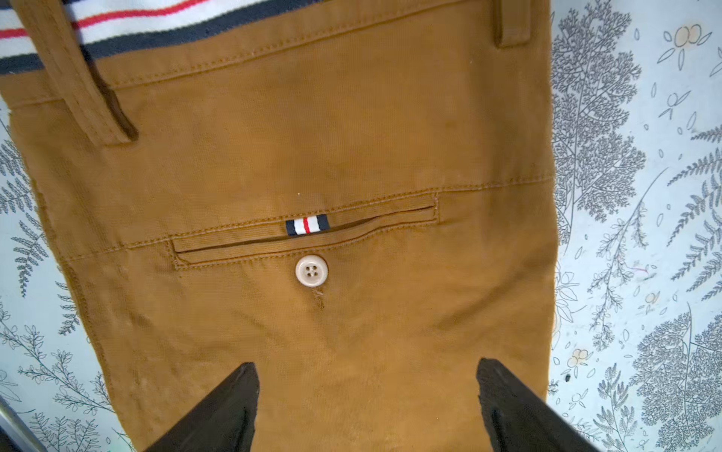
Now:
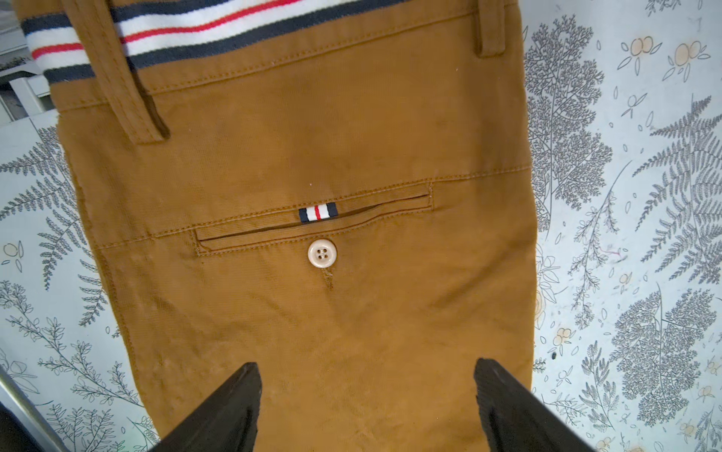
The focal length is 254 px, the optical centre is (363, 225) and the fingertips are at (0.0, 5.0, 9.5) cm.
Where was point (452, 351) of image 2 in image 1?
[457, 377]
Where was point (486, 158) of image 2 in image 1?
[501, 165]
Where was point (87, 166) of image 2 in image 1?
[45, 170]
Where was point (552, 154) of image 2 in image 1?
[577, 160]
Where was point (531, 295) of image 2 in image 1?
[547, 321]
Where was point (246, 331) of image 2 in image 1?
[229, 352]
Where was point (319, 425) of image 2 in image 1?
[310, 449]
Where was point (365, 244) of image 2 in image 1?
[361, 260]
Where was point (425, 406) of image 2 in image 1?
[425, 430]
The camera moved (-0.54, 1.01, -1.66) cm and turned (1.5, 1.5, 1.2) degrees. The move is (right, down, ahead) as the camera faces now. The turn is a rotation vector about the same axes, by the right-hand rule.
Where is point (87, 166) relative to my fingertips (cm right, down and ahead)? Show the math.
Same point in image 1: (45, 170)
Lens distortion: small
Corrected for the turn = (45, 170) rotated by (-1.5, -1.5, -1.2) degrees = (28, 182)
Parallax in x = 28 - 87 = -59 px
Pixels from centre = 28 - 363 = -335 px
Depth = (focal length × move right - pixels from centre × move ahead) / parallax = (254 × (-0.54) - (-335) × (-1.66)) / (-59) = (-137.16 - 556.1) / (-59) = -693.26 / (-59) = 11.8 cm
Right of the camera = (x - centre x) × depth / focal length = (87 - 363) × 11.8 / 254 = -12.8 cm
Down from the camera = (y - centre y) × depth / focal length = (166 - 225) × 11.8 / 254 = -2.7 cm
From the fingertips = (right, down, depth) - fingertips = (-12.8, -2.7, 11.8) - (0.0, 5.0, 9.5) = (-12.8, -7.7, 2.3) cm
Between the fingers? no
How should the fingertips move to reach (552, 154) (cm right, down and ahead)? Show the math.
Same point in image 1: (577, 160)
Lens distortion: small
Corrected for the turn = (577, 160) rotated by (-1.5, -1.5, -1.2) degrees = (563, 164)
Parallax in x = 563 - 552 = 11 px
Pixels from centre = 563 - 363 = 200 px
Depth = (focal length × move right - pixels from centre × move ahead) / parallax = (254 × (-0.54) - 200 × (-1.66)) / 11 = (-137.16 - (-332)) / 11 = 194.84 / 11 = 17.7 cm
Right of the camera ≈ 13.2 cm
Down from the camera ≈ -4.6 cm
From the fingertips = (right, down, depth) - fingertips = (13.2, -4.6, 17.7) - (0.0, 5.0, 9.5) = (13.2, -9.6, 8.2) cm
Between the fingers? no
